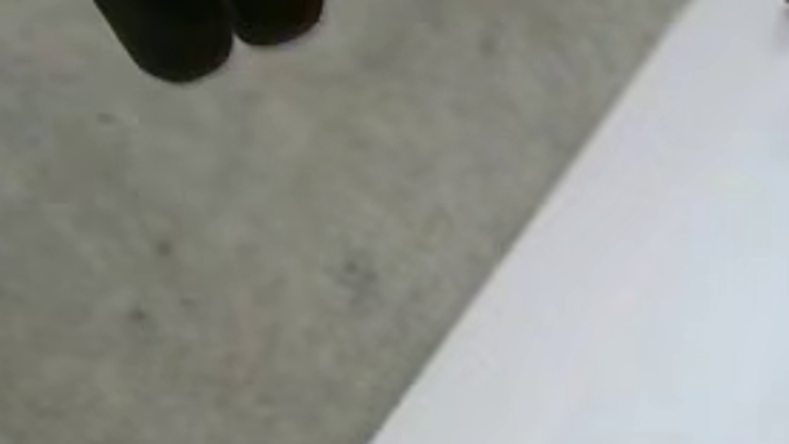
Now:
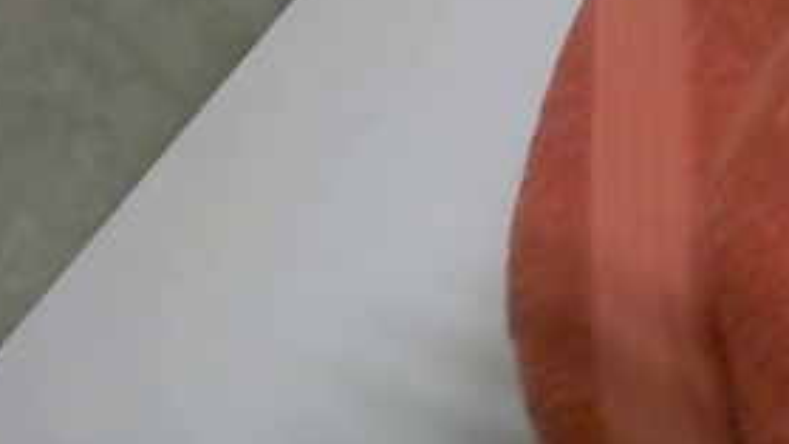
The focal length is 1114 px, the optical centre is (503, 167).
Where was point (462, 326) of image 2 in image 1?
out of view
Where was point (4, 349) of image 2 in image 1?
out of view
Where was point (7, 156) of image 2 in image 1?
out of view
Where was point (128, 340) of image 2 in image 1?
out of view
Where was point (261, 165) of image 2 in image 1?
out of view
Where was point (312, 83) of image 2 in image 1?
out of view
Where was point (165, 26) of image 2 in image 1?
out of view
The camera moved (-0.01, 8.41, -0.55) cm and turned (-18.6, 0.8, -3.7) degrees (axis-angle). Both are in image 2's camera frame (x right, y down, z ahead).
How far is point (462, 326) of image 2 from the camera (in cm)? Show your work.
In image 1: out of view, so can't triangulate
Depth ≈ 34.5 cm
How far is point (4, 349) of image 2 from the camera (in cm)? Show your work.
In image 1: out of view, so can't triangulate
Depth ≈ 56.7 cm
